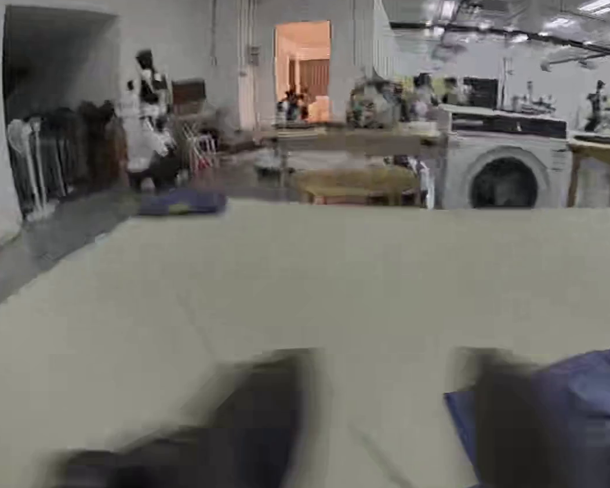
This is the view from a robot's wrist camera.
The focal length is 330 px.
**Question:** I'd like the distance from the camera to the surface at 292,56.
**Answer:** roughly 6.02 meters

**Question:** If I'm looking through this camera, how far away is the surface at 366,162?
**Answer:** roughly 2.04 meters

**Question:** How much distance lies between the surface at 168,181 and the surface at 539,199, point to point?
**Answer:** roughly 3.48 meters

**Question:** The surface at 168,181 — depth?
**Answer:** roughly 3.49 meters

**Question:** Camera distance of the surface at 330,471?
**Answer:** roughly 0.30 meters

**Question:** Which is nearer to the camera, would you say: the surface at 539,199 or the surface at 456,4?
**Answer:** the surface at 539,199

